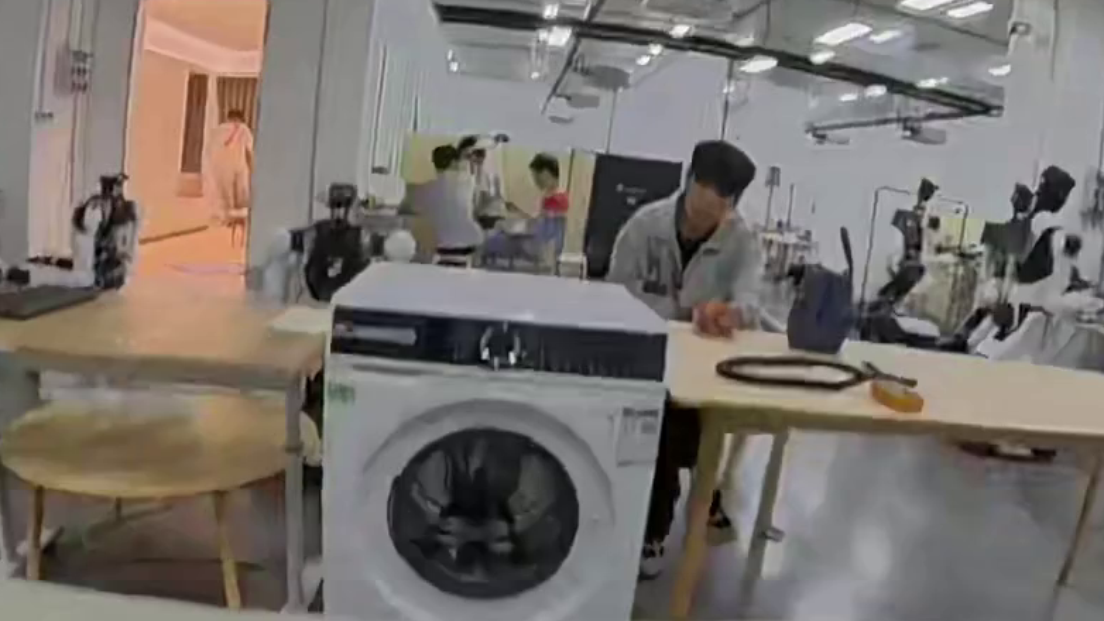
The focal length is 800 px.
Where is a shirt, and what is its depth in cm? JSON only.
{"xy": [648, 260], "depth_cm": 247.0}
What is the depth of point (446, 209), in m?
5.259
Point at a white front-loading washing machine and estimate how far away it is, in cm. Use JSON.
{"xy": [489, 402], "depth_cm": 134.3}
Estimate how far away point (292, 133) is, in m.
5.678
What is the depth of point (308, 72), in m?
5.576
